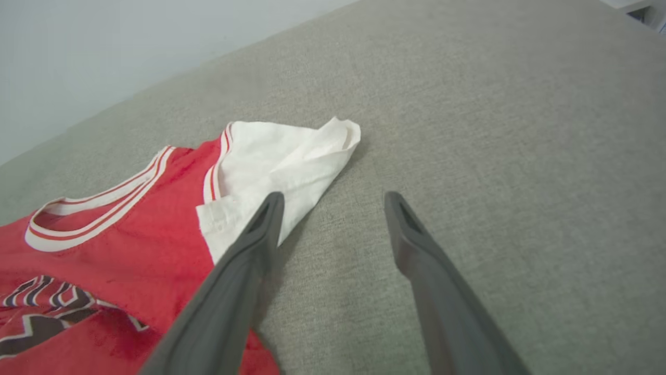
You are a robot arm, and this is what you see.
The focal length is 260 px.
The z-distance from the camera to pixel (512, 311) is 120 mm.
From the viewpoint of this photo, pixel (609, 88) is 162 mm away.
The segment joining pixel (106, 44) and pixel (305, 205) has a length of 590 mm.
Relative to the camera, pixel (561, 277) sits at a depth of 120 mm.
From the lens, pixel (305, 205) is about 171 mm away.
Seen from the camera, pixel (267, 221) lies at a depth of 89 mm.
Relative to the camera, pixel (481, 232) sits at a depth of 142 mm.
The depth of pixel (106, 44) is 471 mm.
